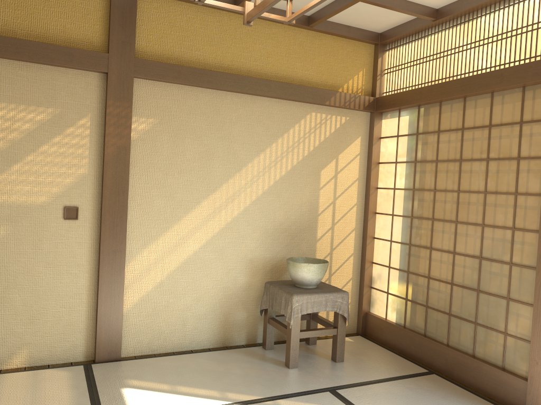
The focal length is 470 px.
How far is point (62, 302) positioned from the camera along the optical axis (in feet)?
11.6

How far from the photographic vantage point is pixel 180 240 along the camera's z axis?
3914 millimetres

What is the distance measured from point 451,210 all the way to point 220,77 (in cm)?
220

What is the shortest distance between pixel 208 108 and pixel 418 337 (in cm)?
266

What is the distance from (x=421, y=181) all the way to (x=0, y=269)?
3.43 m

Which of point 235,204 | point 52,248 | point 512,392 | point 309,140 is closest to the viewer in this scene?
point 512,392

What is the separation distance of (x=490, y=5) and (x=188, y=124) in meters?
2.51

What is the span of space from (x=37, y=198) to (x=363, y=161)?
2939mm

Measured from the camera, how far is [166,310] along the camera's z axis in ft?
12.8

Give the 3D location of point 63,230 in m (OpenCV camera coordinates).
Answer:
(-1.56, 0.21, 3.53)

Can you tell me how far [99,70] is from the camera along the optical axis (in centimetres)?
350

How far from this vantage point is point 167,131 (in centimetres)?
382

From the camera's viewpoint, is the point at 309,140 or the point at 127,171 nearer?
the point at 127,171

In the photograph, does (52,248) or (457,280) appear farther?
(457,280)

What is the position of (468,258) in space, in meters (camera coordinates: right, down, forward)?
(1.54, 0.44, 3.65)

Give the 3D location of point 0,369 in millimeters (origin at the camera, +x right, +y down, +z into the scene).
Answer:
(-1958, 1212, 3395)

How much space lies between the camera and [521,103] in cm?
328

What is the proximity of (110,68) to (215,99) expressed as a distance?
34.7 inches

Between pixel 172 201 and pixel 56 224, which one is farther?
pixel 172 201

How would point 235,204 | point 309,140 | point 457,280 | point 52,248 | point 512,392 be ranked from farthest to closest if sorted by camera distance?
point 309,140
point 235,204
point 457,280
point 52,248
point 512,392

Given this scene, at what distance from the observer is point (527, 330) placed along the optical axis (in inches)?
125

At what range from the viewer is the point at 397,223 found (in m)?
4.40

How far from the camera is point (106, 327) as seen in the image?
3.62m
